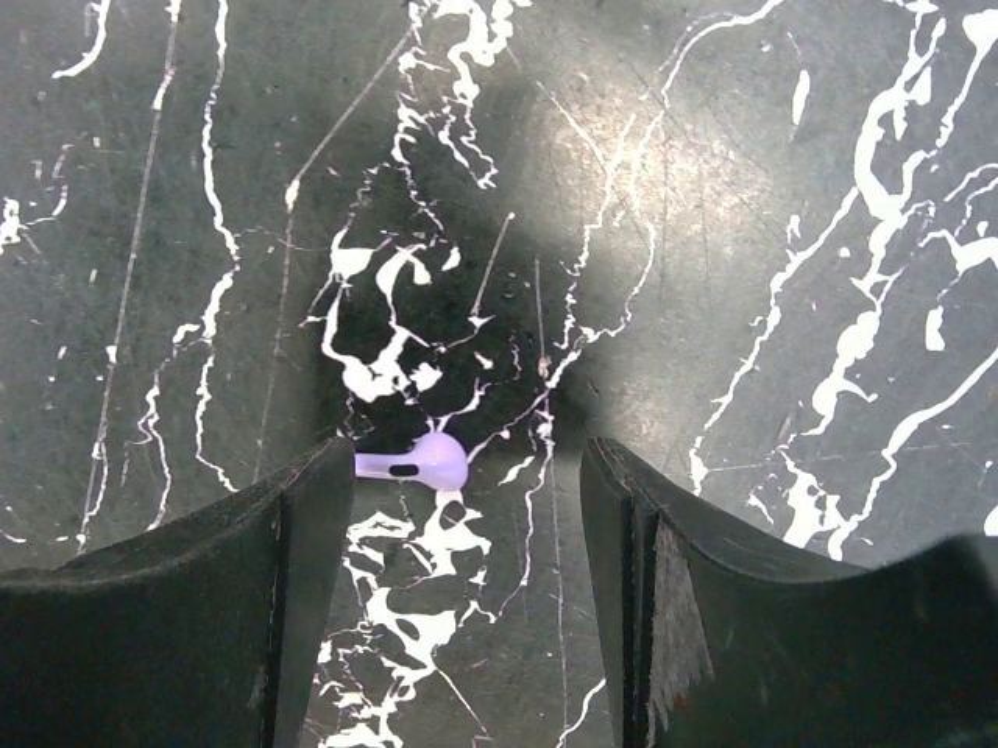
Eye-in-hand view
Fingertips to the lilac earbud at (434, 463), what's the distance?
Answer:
19 mm
